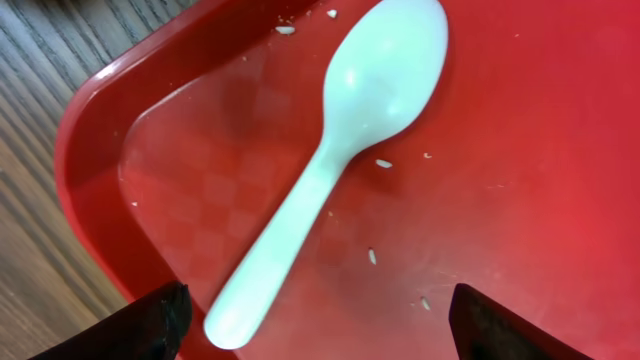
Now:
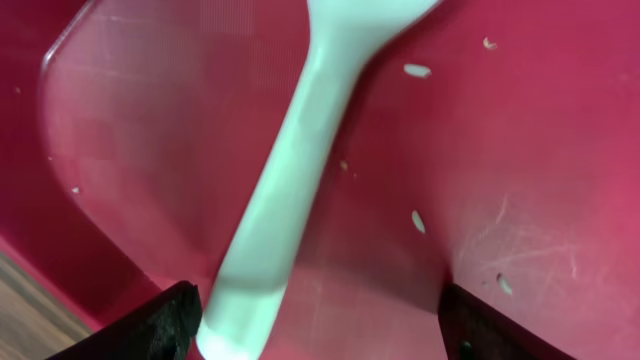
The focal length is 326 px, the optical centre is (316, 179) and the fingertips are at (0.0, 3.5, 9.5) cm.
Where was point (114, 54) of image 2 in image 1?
[186, 121]
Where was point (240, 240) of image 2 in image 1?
[252, 256]
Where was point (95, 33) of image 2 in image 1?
[178, 106]
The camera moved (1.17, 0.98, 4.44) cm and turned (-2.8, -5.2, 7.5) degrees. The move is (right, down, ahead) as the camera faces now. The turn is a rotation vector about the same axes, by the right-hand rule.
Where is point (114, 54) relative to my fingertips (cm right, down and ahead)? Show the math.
Match in image 1: (186, 121)
Lens distortion: small
Without the rotation = (186, 121) rotated by (2.8, 5.2, -7.5) degrees = (211, 122)
Shift in x = 211 − 114 = 97 px
Pixels from centre = 211 − 316 = -105 px
Depth = (focal length × move right − pixels from centre × move ahead) ÷ shift = (326 × 1.17 − (-105) × 4.44) ÷ 97 = (381.42 − (-466.2)) ÷ 97 = 847.62 ÷ 97 = 8.7 cm
Right of the camera = (x − centre x) × depth ÷ focal length = (114 − 316) × 8.7 ÷ 326 = -5.4 cm
Down from the camera = (y − centre y) × depth ÷ focal length = (54 − 179) × 8.7 ÷ 326 = -3.3 cm
Offset = (right, down, depth) − fingertips = (-5.4, -3.3, 8.7) − (0.0, 3.5, 9.5) = (-5.4, -6.8, -0.8) cm
Between the fingers? no
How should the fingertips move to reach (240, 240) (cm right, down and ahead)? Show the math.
Match in image 1: (252, 256)
Lens distortion: small
Without the rotation = (252, 256) rotated by (2.8, 5.2, -7.5) degrees = (292, 244)
Shift in x = 292 − 240 = 52 px
Pixels from centre = 292 − 316 = -24 px
Depth = (focal length × move right − pixels from centre × move ahead) ÷ shift = (326 × 1.17 − (-24) × 4.44) ÷ 52 = (381.42 − (-106.56)) ÷ 52 = 487.98 ÷ 52 = 9.4 cm
Right of the camera = (x − centre x) × depth ÷ focal length = (240 − 316) × 9.4 ÷ 326 = -2.2 cm
Down from the camera = (y − centre y) × depth ÷ focal length = (240 − 179) × 9.4 ÷ 326 = 1.8 cm
Offset = (right, down, depth) − fingertips = (-2.2, 1.8, 9.4) − (0.0, 3.5, 9.5) = (-2.2, -1.7, -0.1) cm
Between the fingers? maybe
